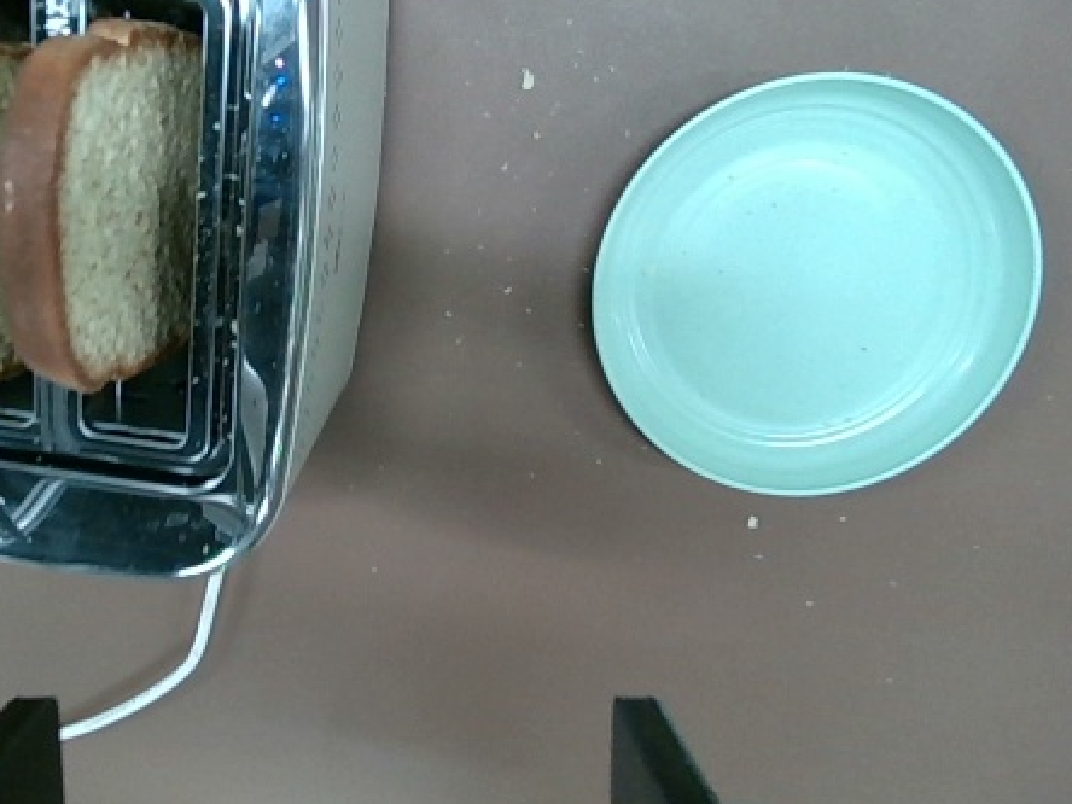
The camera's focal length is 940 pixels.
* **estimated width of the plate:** 198 mm.
